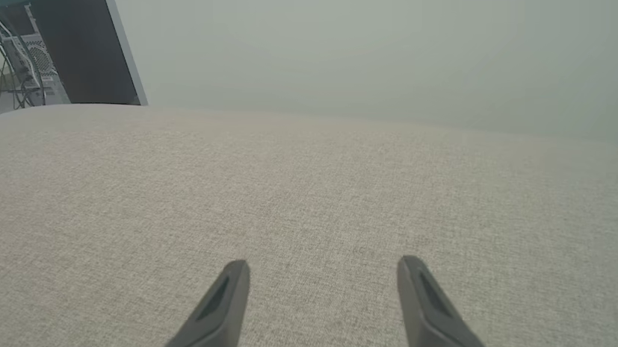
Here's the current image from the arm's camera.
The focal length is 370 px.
Weighing the dark cabinet located at (72,51) against the surface at (375,77) for camera distance, the nearer is the surface at (375,77).
Given the surface at (69,273) and the surface at (502,116), the farther one from the lens is the surface at (502,116).
The depth of the surface at (215,5) exceeds that of the surface at (391,27) by 104 mm.
